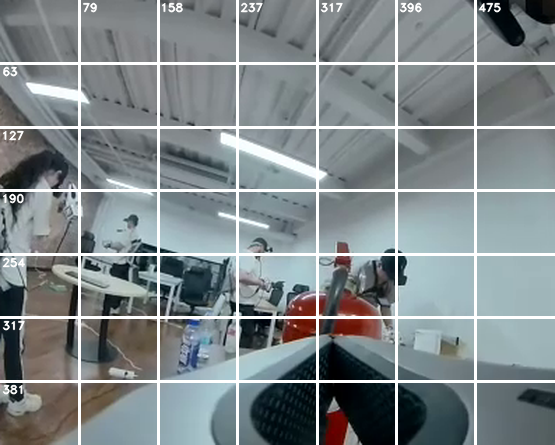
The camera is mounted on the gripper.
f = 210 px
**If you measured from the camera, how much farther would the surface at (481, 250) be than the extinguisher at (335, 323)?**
0.98 m

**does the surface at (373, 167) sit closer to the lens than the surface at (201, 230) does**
Yes

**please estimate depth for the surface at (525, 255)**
0.81 m

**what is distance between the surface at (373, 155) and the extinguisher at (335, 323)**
3.01 m

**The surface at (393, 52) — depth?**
1.32 m

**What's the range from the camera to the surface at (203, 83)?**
2.23 m

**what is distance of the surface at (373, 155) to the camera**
2.70 m

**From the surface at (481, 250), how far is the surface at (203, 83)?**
3.26 m

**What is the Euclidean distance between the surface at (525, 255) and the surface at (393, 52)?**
1.95 m

